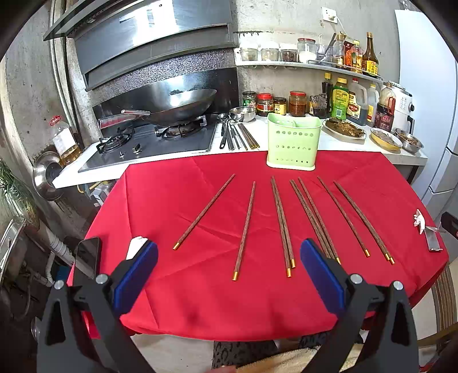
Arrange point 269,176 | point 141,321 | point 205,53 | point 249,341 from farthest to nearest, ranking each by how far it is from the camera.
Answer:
point 205,53
point 269,176
point 141,321
point 249,341

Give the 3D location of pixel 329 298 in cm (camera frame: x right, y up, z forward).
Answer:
(5.1, -5.3, 6.7)

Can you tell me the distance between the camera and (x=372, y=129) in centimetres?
59.3

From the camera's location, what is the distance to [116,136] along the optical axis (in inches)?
31.30

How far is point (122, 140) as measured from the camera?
30.22 inches

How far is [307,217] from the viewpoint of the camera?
34.3cm

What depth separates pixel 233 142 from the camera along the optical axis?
619 mm

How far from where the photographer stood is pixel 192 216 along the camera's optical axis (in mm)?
380

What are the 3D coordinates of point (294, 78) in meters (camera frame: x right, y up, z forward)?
(0.342, 0.595, 0.726)

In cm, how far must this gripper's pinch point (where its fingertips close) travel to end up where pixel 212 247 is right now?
20.1

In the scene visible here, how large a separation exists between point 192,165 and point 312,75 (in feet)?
2.573

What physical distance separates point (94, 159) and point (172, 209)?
26.00 inches

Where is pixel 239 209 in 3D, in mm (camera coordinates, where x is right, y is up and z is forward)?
(24, -35, 382)

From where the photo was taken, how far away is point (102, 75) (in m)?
0.649

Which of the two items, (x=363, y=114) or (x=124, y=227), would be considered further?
(x=363, y=114)

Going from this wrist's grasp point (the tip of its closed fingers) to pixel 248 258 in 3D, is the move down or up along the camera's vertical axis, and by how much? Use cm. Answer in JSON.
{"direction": "down", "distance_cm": 7.9}

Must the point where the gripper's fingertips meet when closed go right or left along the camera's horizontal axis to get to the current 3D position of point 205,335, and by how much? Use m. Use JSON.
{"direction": "left", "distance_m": 0.034}

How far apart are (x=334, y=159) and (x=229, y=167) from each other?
0.341 m

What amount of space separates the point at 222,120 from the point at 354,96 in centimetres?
74.1

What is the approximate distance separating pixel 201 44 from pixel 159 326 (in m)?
0.994

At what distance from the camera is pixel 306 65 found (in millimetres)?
572

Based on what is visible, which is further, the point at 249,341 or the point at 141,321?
the point at 141,321

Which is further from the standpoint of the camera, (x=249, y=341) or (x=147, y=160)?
(x=147, y=160)

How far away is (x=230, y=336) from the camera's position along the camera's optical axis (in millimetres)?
196

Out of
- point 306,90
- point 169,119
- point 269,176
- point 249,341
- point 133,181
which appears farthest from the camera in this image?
point 306,90

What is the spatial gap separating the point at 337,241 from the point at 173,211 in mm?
365

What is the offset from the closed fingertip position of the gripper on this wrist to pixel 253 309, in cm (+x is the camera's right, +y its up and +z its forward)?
(3.8, -14.2, 9.7)
